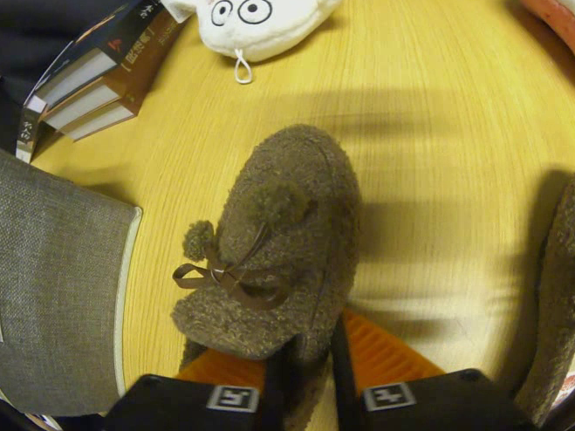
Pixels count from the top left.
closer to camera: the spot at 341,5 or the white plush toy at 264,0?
I'd say the white plush toy at 264,0.
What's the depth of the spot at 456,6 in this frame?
214 mm, roughly.
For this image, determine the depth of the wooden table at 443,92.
Roughly 196 mm from the viewpoint.
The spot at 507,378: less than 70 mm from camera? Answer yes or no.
No
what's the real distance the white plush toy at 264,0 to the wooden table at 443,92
It comes to 188 mm.
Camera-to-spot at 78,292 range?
Around 188 mm.
